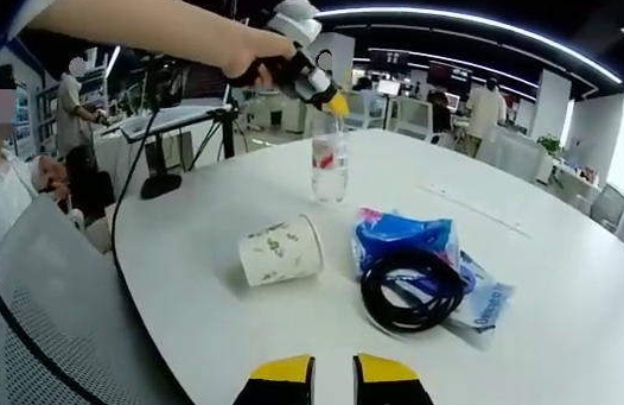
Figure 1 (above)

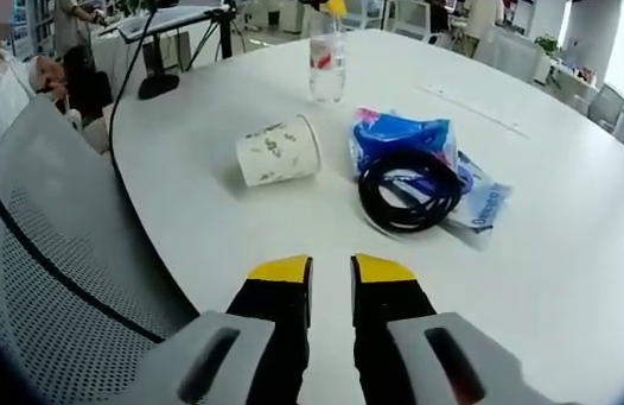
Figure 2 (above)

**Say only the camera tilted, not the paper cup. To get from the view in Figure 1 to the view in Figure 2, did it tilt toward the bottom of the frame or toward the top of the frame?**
toward the bottom of the frame

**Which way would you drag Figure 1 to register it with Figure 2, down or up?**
up

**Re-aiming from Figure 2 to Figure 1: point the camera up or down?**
up

